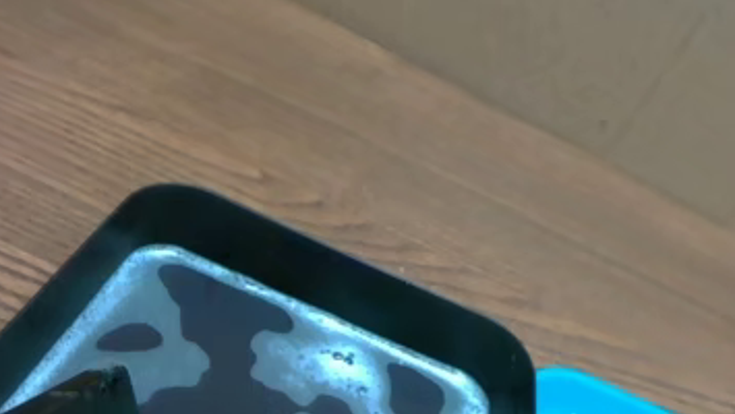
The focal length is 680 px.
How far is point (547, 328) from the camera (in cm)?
39.9
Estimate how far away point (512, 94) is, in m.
0.633
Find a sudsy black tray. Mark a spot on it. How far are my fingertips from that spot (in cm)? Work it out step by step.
Where the fingertips would meet: at (458, 402), depth ~ 9.5 cm
Sudsy black tray: at (307, 365), depth ~ 28.4 cm
Ahead = object depth - fingertip depth = 28.4 - 9.5 = 18.9 cm
Right of the fingertips ~ -6.6 cm
Down from the fingertips ~ 5.1 cm
Straight-line distance = sqrt(ahead**2 + right**2 + down**2) = sqrt(18.9**2 + (-6.6)**2 + 5.1**2) = 20.7 cm
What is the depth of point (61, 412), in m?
0.077
